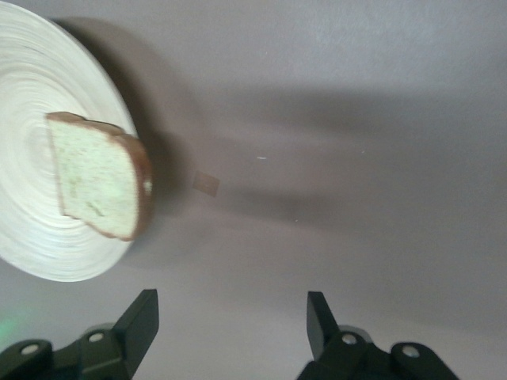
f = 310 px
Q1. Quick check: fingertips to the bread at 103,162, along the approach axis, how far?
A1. 16 cm

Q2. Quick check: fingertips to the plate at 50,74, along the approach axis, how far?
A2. 18 cm

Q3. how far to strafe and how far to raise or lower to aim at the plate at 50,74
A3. Left by 21 cm / up by 17 cm

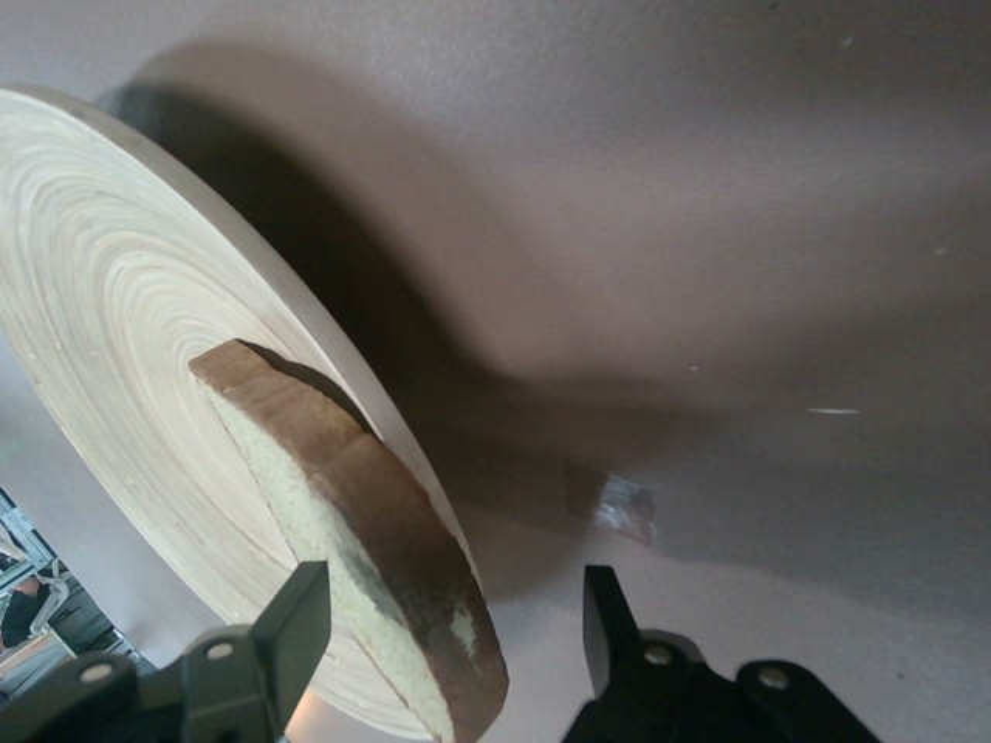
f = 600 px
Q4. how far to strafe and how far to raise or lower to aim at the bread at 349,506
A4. Left by 3 cm / up by 3 cm

